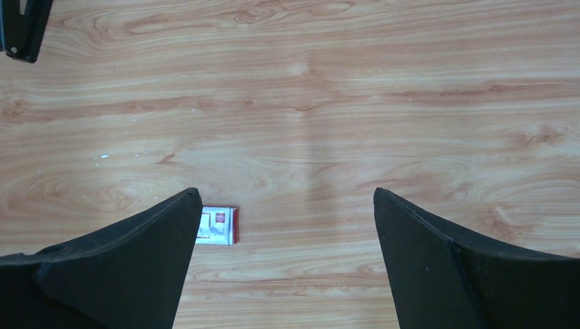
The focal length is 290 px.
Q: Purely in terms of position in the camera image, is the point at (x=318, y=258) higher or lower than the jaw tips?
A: lower
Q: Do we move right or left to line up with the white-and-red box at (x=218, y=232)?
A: left
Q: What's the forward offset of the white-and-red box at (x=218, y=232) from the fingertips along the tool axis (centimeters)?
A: 5.8
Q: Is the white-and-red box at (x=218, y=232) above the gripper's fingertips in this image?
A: no
